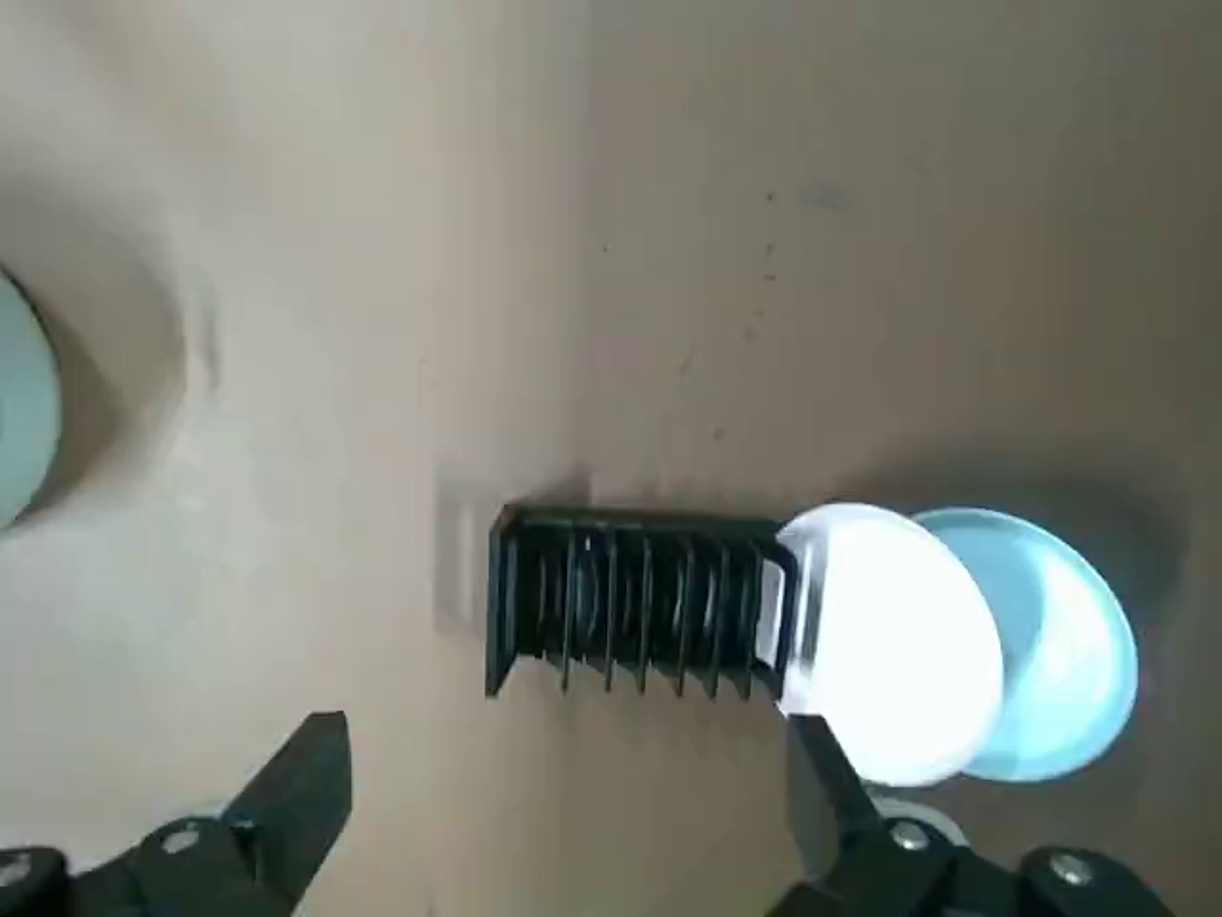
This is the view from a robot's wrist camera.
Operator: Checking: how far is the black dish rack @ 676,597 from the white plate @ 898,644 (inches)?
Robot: 6.1 in
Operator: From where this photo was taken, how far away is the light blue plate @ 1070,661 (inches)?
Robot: 19.5 in
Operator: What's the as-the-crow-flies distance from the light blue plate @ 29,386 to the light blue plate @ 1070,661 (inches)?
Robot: 29.4 in
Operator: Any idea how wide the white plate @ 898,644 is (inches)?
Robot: 5.4 in
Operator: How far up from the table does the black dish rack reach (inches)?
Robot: 2.3 in
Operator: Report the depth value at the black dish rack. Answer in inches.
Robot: 20.8 in
